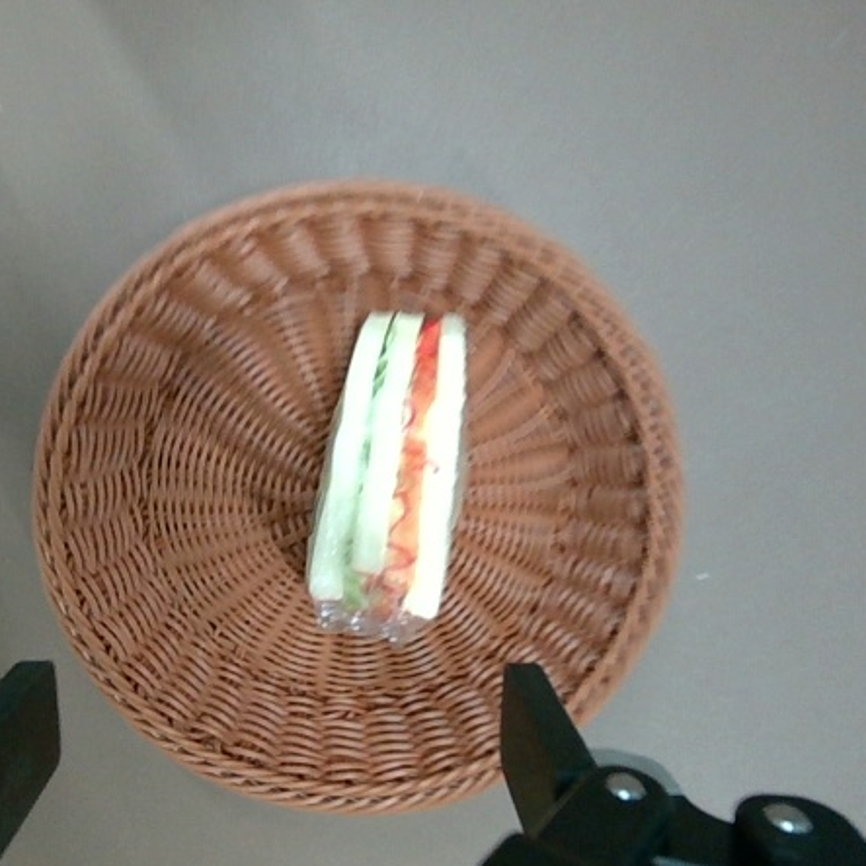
In the real world, how wide is the basket at (145, 480)? -> approximately 0.293 m
Checking: how far is the sandwich at (393, 469) from the basket at (145, 480)? -> approximately 0.147 m
How far does the basket at (145, 480) lie from the point of view of this shot? -> approximately 0.384 m
What's the range from the camera to the sandwich at (393, 469)? -> approximately 0.300 m
